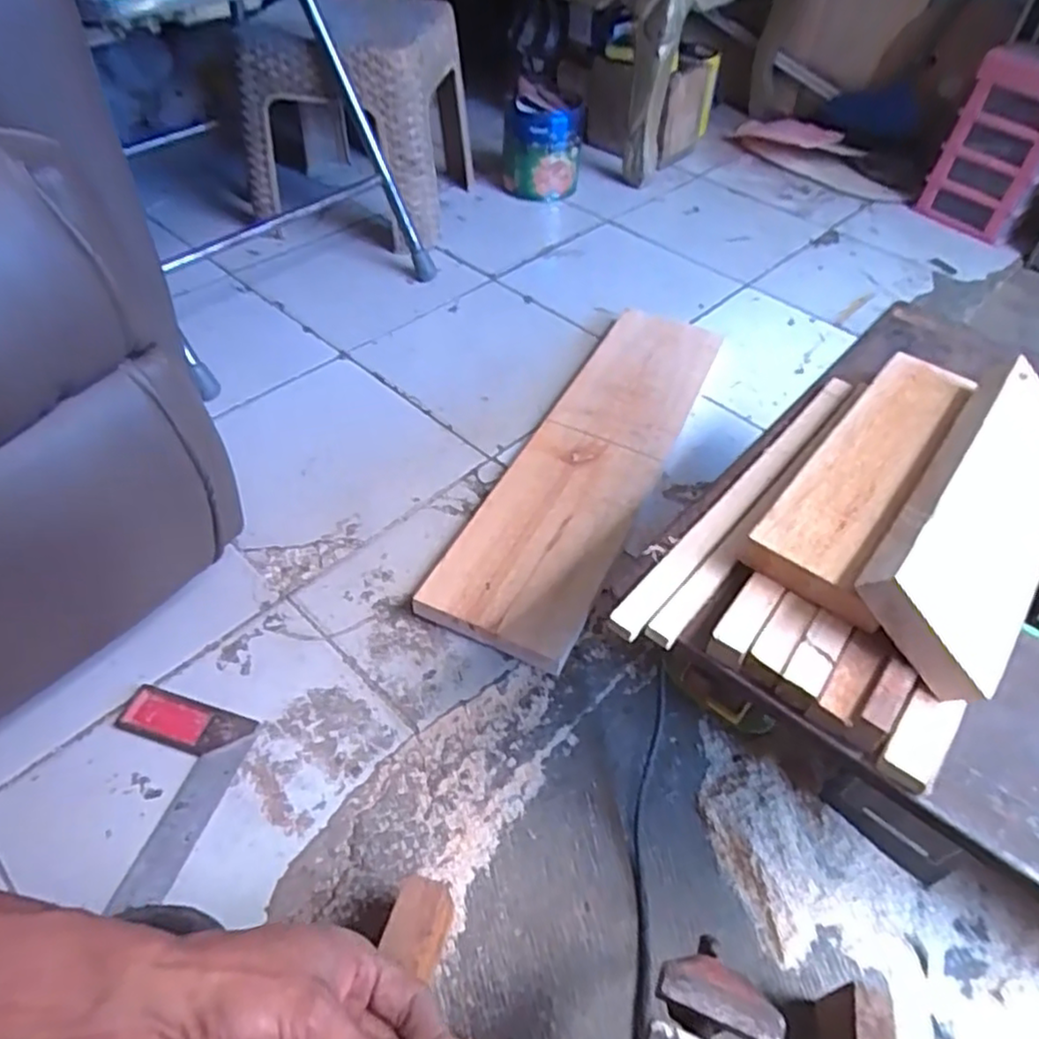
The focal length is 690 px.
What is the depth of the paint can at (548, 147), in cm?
129.0
